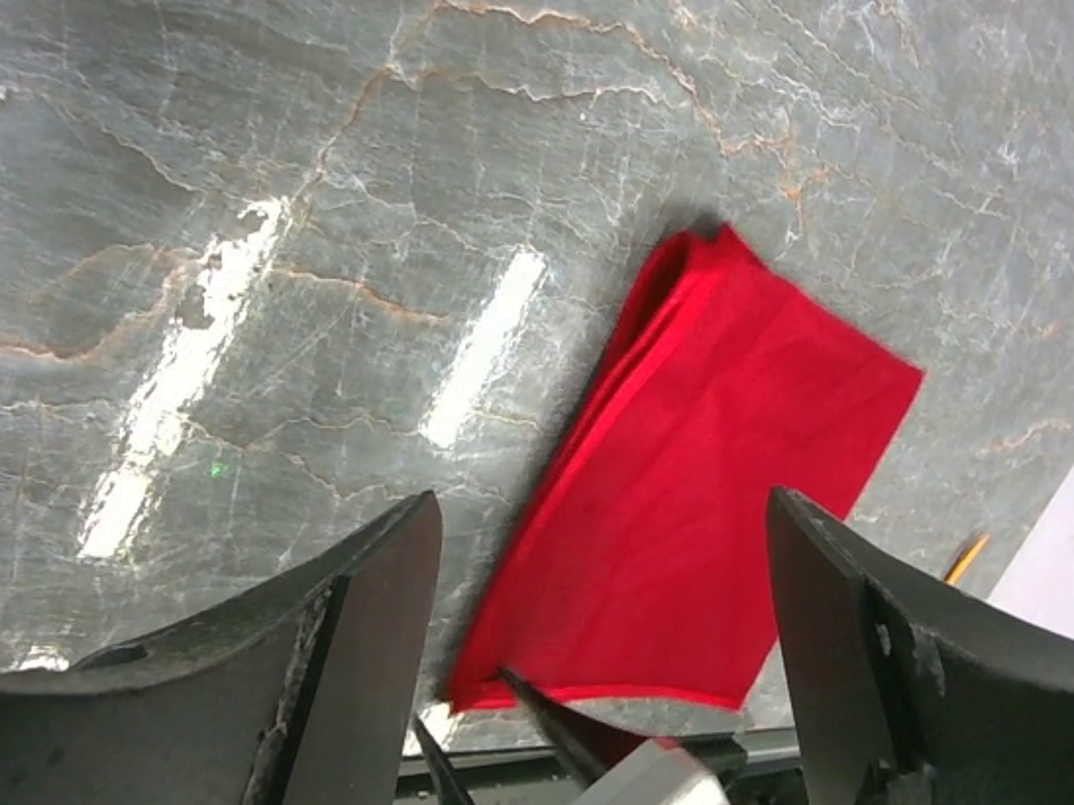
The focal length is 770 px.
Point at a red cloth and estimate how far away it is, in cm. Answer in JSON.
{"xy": [737, 391], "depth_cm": 35.7}
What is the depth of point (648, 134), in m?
0.271
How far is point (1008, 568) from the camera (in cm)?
80.5
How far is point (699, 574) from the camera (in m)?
0.403
